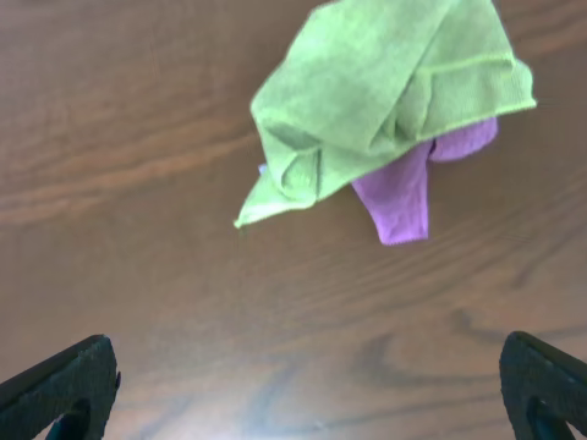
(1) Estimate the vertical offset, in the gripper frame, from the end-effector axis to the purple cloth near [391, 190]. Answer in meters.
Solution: 0.035 meters down.
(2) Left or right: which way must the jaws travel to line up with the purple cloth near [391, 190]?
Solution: Right.
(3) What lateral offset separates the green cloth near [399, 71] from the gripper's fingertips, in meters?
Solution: 0.065 meters to the right.
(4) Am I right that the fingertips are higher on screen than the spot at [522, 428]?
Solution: Yes.
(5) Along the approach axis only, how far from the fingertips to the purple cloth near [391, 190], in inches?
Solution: 8.4 inches.
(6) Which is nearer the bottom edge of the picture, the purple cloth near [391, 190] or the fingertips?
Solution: The fingertips.
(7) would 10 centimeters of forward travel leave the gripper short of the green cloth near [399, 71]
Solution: Yes.
